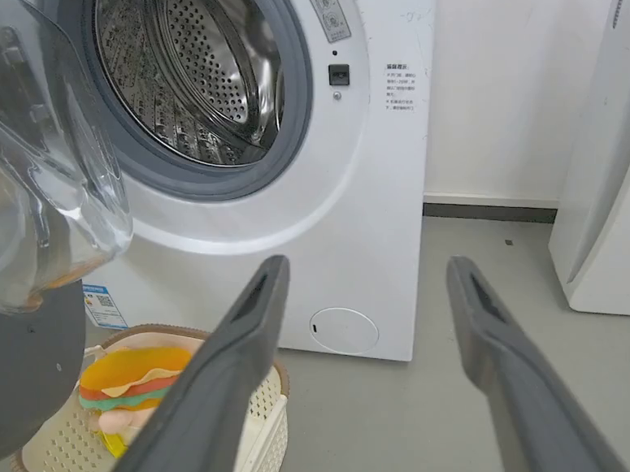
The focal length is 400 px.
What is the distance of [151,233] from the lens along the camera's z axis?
2.092 ft

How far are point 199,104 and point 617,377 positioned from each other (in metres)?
0.971

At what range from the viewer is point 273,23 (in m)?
0.427

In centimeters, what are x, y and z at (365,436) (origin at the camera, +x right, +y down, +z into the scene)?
(7.6, 30.6, 59.4)

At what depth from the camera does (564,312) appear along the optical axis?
743 millimetres

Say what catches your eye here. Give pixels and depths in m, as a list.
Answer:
- basket [57, 461]: 0.525 m

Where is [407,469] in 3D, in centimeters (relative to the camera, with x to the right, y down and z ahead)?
(13.1, 33.3, 54.5)

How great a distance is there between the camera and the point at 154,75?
32.80 inches

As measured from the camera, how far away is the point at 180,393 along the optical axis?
0.240ft

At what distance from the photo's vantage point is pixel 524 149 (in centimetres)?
89.3

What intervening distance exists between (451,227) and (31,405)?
93.8 cm

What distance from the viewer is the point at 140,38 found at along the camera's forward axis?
80.0cm

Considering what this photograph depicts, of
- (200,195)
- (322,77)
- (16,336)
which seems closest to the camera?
(16,336)

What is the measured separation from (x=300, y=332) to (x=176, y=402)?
24.46 inches

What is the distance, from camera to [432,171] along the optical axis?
98.6cm

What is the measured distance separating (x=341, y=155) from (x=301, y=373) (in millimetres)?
403

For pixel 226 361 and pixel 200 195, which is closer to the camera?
pixel 226 361

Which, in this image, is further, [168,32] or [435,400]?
[168,32]
